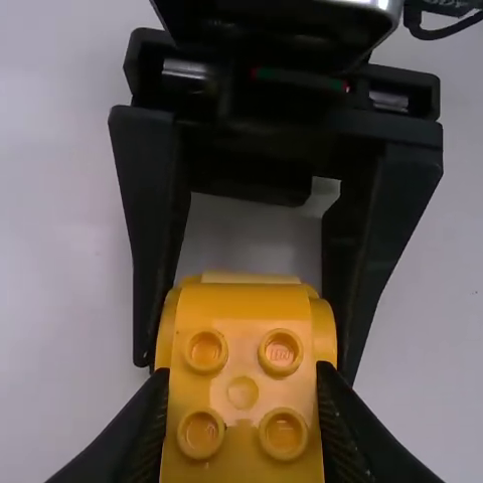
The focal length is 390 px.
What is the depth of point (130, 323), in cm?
15.0
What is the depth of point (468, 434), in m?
0.136
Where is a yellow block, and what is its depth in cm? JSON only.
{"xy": [243, 341], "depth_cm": 8.9}
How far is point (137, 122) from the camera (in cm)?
11.2
